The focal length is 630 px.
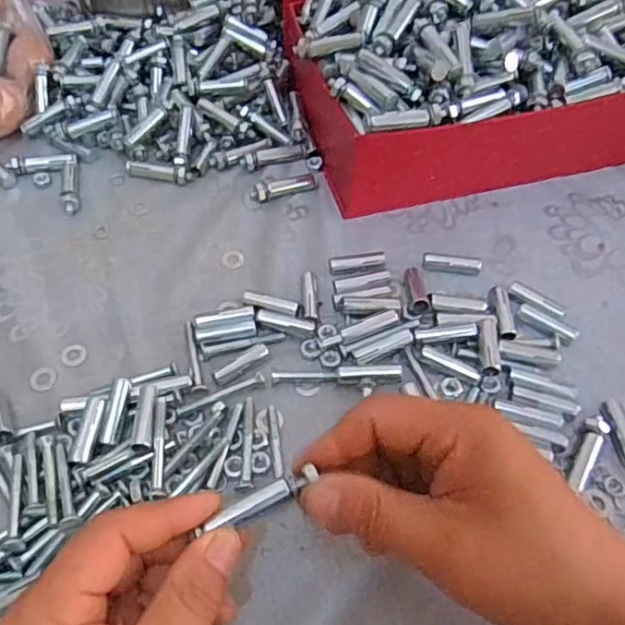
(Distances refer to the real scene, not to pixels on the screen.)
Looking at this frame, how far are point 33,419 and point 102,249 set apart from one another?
141mm

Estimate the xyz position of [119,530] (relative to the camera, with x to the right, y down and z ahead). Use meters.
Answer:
(-0.074, 0.083, 0.236)

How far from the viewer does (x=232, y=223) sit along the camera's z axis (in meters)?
0.475

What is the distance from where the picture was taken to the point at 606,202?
0.500 m

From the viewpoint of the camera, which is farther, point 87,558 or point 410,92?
point 410,92

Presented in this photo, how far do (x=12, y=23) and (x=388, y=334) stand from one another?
440mm

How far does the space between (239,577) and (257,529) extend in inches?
1.03

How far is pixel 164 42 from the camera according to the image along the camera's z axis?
1.781ft

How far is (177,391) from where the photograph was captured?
1.248 ft

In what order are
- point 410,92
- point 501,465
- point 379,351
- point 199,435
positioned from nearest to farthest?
point 501,465, point 199,435, point 379,351, point 410,92

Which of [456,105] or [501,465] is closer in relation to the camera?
[501,465]

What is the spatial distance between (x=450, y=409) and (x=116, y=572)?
14.5 cm

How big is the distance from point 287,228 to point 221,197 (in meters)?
0.061

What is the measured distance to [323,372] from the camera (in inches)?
15.44

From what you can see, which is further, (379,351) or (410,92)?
(410,92)

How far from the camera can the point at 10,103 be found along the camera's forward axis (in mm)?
500

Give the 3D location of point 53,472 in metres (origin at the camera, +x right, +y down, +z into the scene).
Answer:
(-0.144, 0.088, 0.340)

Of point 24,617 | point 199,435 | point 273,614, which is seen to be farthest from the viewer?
point 199,435

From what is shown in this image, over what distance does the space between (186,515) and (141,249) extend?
253 millimetres

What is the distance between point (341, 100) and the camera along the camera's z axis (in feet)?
1.444

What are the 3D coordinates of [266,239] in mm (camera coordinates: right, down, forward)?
(-35, -54, 467)

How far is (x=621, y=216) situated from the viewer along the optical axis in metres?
0.494

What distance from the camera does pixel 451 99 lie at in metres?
0.436
